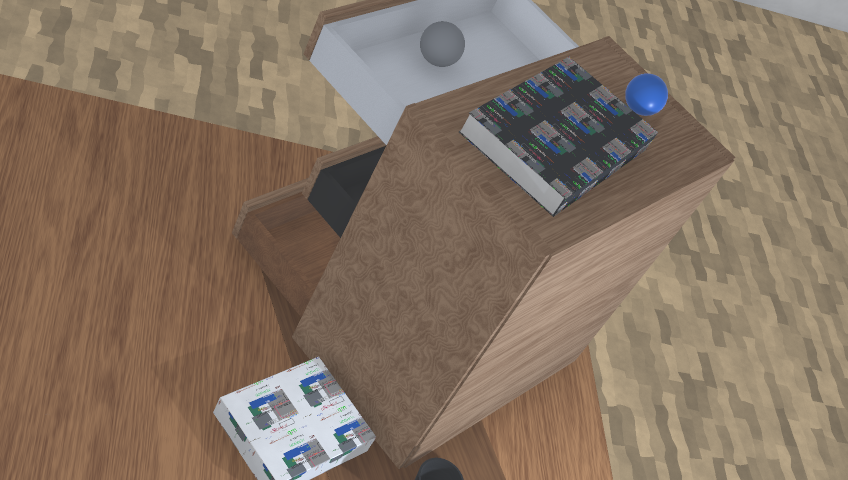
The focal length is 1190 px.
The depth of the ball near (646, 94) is 1.57 m.
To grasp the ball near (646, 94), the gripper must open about 0.06 m.
